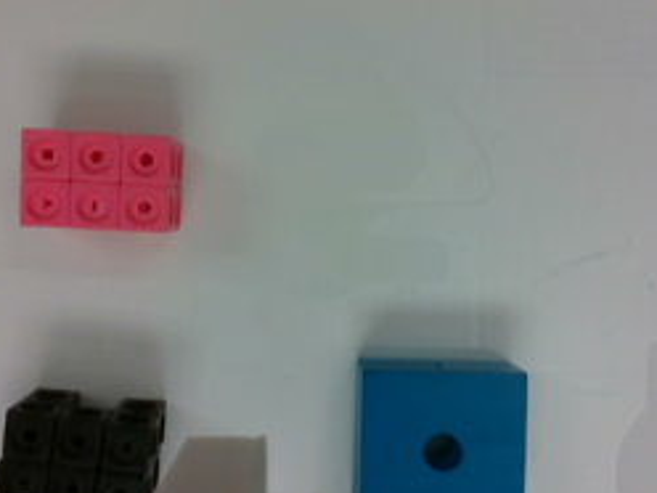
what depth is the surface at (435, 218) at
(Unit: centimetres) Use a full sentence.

The estimated depth of the surface at (435, 218) from the camera is 37.2 cm.

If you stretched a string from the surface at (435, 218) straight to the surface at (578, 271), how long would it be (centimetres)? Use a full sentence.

The surface at (578, 271) lies at a distance from the surface at (435, 218) of about 7.0 cm.

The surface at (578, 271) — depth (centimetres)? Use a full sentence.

The depth of the surface at (578, 271) is 37.6 cm.

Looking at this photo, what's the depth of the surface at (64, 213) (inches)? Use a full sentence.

The surface at (64, 213) is at a depth of 12.9 in.

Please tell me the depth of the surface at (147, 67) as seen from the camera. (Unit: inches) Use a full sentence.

The surface at (147, 67) sits 14.3 in from the camera.

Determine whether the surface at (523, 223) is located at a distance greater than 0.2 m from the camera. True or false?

True

